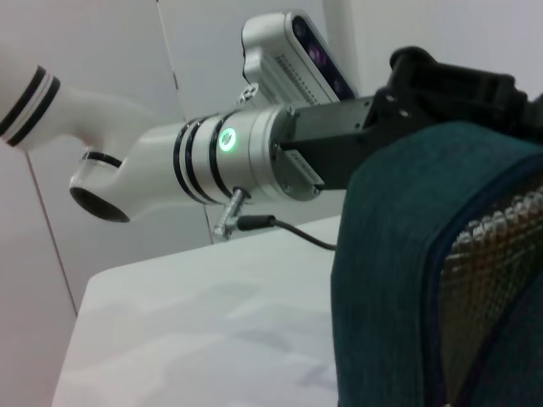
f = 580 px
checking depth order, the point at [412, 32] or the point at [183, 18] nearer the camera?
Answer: the point at [412, 32]
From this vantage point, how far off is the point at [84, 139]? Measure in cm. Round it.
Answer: It's roughly 39 centimeters from the lens.
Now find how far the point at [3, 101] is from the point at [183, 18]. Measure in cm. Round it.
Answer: They're about 90 centimeters apart.
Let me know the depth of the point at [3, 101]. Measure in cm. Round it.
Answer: Maybe 36 centimeters.
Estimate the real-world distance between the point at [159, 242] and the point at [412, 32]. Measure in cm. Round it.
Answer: Roughly 70 centimeters.
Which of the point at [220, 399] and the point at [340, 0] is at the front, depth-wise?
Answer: The point at [220, 399] is closer.
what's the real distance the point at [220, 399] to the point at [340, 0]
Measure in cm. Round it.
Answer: approx 104 centimeters
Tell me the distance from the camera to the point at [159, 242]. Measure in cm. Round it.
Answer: That's 130 centimeters.
